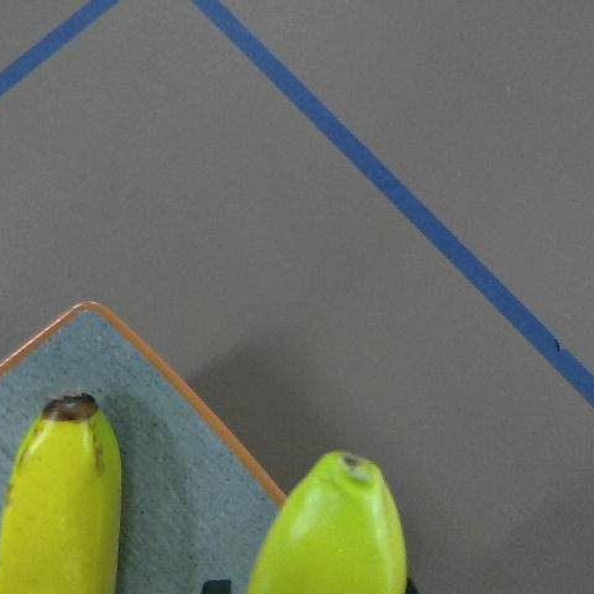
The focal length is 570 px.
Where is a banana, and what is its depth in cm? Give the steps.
Location: (62, 507)
Edge pixels: (7, 491), (121, 499)
Apparent span = √((121 - 7)² + (499 - 491)²) = 114 px
Real span ≈ 3.5 cm
Distance from the camera = focal length × real span / apparent span = 570 × 3.5 / 114 = 17.5 cm
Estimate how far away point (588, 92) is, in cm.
27.6
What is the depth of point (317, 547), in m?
0.141
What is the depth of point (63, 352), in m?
0.202
